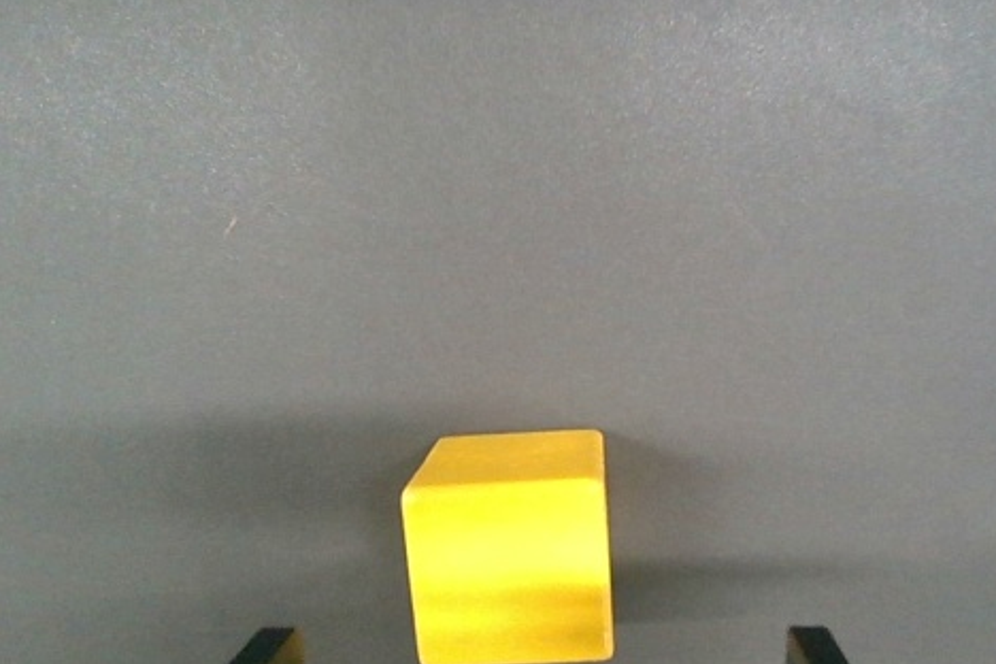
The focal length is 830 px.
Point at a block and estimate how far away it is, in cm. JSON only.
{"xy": [503, 509], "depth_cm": 19.9}
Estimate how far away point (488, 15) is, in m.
0.232
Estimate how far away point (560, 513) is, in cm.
20.0
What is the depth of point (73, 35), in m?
0.233
